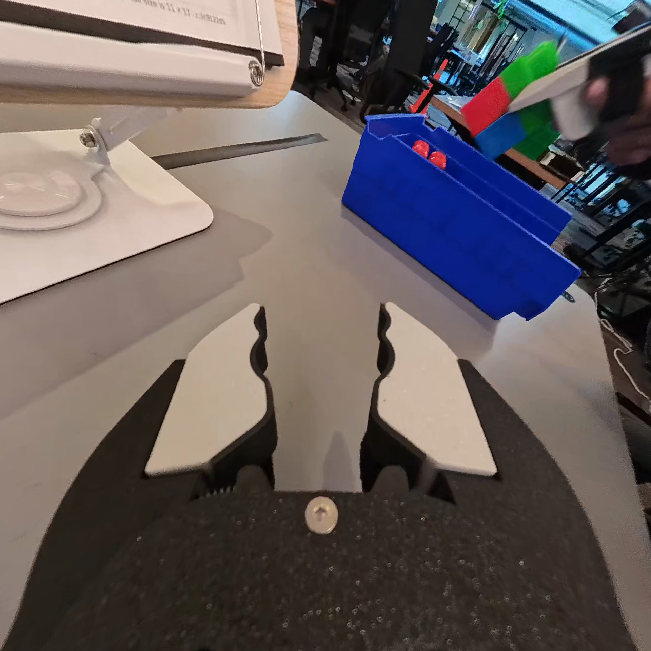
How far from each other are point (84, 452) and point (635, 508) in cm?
44.1

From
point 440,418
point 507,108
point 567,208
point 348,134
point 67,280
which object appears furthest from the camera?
point 567,208

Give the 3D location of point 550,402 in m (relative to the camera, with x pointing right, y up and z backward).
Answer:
(0.246, -0.085, -0.299)

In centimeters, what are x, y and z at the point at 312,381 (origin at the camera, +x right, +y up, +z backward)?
(-1.0, -4.3, -20.9)

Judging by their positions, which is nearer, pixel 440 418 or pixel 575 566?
pixel 575 566

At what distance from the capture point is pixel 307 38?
267.7cm

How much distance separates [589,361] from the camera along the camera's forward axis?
0.38 meters

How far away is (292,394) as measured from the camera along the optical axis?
0.649 ft

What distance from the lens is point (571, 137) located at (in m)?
0.25

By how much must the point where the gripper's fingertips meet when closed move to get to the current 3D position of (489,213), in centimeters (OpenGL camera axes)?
(17.3, 10.8, -14.4)

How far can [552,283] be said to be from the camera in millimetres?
289

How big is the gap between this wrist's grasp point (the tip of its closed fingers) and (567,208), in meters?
6.06

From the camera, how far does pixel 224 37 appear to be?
0.16 meters

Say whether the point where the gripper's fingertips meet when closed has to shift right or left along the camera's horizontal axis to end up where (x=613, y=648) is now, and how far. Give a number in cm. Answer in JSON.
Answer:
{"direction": "right", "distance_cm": 4.2}

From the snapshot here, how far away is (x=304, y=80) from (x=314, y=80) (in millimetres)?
145

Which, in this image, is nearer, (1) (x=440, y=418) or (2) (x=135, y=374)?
(1) (x=440, y=418)

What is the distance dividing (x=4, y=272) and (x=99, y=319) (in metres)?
0.06

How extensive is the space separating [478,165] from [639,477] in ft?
1.63

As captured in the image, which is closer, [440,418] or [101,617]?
[101,617]

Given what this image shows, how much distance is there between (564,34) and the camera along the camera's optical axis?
422.5 cm

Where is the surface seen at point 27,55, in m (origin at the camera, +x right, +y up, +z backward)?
(-0.101, 0.091, -0.092)

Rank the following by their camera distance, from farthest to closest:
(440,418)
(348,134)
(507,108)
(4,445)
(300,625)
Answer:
(348,134) > (507,108) > (4,445) > (440,418) > (300,625)

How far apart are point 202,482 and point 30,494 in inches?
5.22

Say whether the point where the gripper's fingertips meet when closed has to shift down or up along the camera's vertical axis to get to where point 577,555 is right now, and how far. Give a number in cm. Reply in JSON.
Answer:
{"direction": "down", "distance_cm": 5.0}

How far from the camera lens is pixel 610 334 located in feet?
7.62

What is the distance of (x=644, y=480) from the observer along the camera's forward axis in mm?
370

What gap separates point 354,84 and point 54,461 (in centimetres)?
480.1
